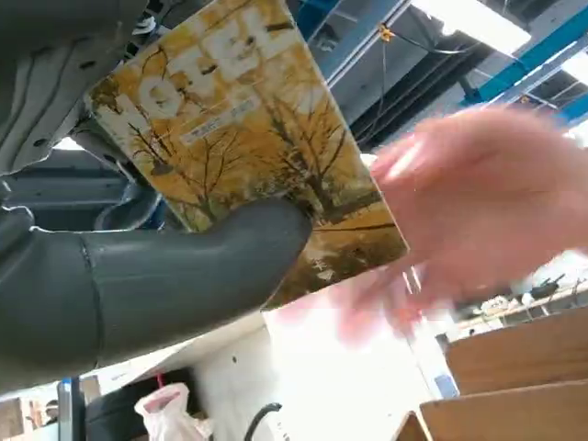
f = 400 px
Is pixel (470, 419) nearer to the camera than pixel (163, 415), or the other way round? Of pixel (163, 415) and pixel (470, 419), the shallower in depth is pixel (470, 419).
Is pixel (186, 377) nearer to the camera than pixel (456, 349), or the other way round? Of pixel (456, 349) and pixel (186, 377), the shallower in depth is pixel (456, 349).
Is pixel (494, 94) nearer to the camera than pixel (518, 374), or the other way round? Of pixel (518, 374) and pixel (494, 94), the shallower in depth is pixel (518, 374).
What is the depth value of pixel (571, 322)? Measured from the camera, pixel (571, 322) is 14.9 cm away.
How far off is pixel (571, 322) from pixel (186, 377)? The distance of pixel (186, 377) from pixel (571, 322) is about 89.2 cm.
